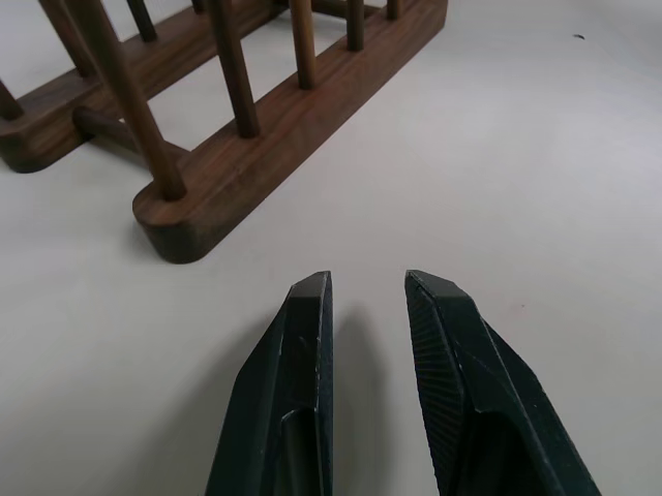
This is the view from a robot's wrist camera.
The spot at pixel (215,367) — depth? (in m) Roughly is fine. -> The depth is 0.12 m.
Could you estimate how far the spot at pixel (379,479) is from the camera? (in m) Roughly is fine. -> 0.09 m from the camera.
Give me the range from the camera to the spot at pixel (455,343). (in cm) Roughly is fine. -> 7 cm from the camera.
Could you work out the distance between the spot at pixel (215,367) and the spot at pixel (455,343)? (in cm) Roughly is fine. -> Estimated: 7 cm.
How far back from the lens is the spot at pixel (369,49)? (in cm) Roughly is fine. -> About 19 cm.
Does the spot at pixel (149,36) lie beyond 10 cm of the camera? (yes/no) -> yes
